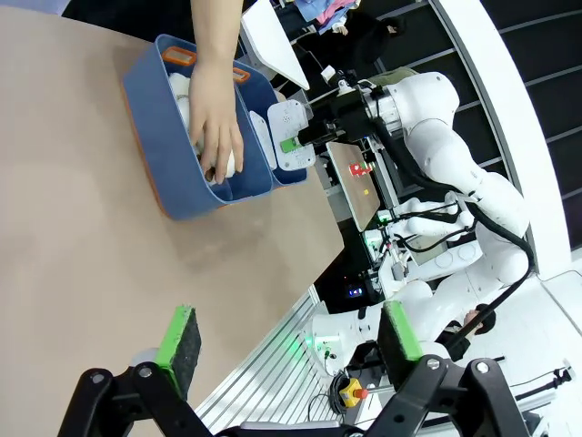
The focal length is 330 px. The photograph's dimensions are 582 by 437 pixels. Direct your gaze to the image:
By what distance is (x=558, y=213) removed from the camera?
3399 mm

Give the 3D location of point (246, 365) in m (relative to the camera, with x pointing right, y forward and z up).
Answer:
(-0.101, 0.720, -0.331)

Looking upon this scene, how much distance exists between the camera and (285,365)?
852 mm

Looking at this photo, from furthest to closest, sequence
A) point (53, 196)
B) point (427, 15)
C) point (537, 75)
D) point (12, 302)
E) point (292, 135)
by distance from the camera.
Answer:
1. point (427, 15)
2. point (537, 75)
3. point (292, 135)
4. point (53, 196)
5. point (12, 302)

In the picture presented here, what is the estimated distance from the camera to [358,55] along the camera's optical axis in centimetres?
303.9

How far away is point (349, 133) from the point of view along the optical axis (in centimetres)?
58.3

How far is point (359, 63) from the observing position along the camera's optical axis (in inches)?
123.27

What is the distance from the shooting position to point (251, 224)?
658 millimetres

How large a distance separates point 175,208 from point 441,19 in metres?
4.754

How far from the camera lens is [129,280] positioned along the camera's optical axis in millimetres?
364

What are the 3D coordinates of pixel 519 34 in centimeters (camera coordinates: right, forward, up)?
(306.6, 309.7, 253.0)

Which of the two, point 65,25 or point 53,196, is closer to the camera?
point 53,196

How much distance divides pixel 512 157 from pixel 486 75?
1133mm

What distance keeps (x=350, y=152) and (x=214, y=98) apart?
2.176 metres

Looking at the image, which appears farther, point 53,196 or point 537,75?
point 537,75

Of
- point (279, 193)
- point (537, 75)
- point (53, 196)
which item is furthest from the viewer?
point (537, 75)

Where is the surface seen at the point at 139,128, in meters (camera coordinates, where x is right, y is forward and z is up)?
(-0.219, 0.433, 0.138)

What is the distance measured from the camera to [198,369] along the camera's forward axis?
410mm

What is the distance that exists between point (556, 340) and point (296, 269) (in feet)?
10.945

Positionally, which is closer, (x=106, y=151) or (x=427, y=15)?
(x=106, y=151)

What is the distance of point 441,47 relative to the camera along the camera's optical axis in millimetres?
3753

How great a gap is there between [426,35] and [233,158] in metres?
4.595

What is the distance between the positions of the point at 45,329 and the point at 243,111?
1.551ft
